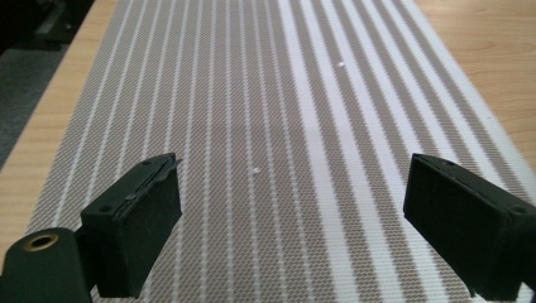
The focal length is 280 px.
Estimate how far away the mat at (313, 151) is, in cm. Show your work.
Actual size ≈ 30.1 cm
Endpoints: (58, 151), (518, 151)
Size in the image = 518 - 58 = 460 px
Depth = focal length × actual size / size in the image = 280 × 30.1 / 460 = 18.3 cm
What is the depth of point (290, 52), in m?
0.229
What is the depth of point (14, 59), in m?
1.088
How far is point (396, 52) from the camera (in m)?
0.242
